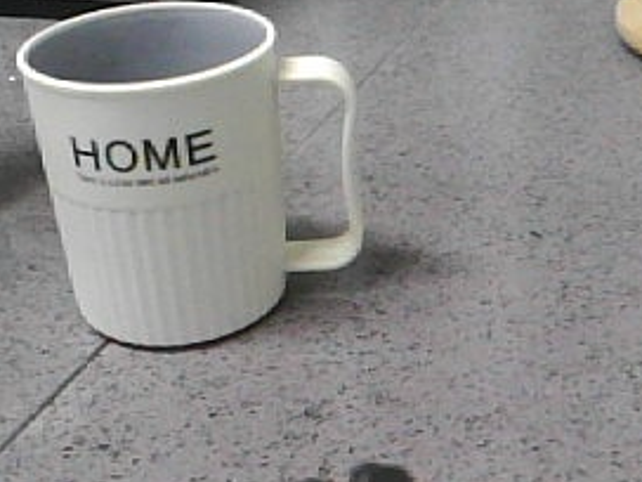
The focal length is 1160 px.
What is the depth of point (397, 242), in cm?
45.0
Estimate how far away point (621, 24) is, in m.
0.61
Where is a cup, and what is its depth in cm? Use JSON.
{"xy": [156, 93], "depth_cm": 34.4}
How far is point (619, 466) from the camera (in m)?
0.33
